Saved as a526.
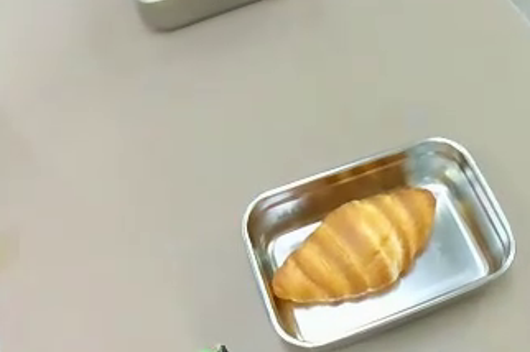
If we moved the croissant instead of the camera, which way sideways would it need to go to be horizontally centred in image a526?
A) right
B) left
B
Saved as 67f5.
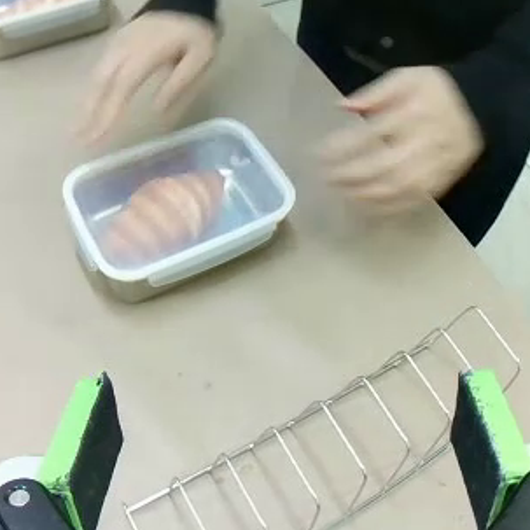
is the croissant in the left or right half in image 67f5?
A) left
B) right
A
